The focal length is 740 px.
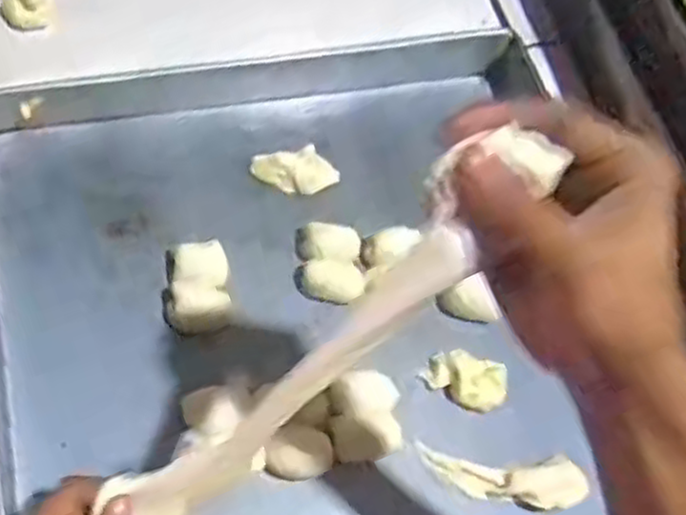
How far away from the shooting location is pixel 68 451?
18.95 inches

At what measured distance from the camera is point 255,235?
591 millimetres

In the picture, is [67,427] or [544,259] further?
[67,427]

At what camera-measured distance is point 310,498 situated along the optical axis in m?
0.49

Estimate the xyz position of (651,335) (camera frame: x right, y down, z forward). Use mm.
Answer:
(112, 31, 307)

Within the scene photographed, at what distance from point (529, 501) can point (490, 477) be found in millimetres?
28

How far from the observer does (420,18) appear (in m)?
0.70

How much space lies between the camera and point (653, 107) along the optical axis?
0.67 meters

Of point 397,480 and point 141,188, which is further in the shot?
point 141,188

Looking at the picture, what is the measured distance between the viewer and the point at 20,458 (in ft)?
1.52

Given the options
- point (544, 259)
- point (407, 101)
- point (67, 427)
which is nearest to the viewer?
point (544, 259)

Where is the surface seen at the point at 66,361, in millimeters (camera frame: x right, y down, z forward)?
(-200, 75, 504)

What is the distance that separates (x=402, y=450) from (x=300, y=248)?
171 millimetres

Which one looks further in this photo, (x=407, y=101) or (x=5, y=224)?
(x=407, y=101)

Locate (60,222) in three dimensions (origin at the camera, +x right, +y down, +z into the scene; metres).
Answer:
(-0.222, -0.028, 0.554)

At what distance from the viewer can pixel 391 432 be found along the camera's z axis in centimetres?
52.6

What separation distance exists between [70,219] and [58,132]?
0.272ft

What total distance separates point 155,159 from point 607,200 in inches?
14.87

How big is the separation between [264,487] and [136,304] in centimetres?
16.5

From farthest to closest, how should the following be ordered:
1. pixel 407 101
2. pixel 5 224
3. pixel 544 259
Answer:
1. pixel 407 101
2. pixel 5 224
3. pixel 544 259

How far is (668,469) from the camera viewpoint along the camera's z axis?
0.32m

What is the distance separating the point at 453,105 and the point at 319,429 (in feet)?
0.94

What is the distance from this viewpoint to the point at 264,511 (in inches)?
18.87
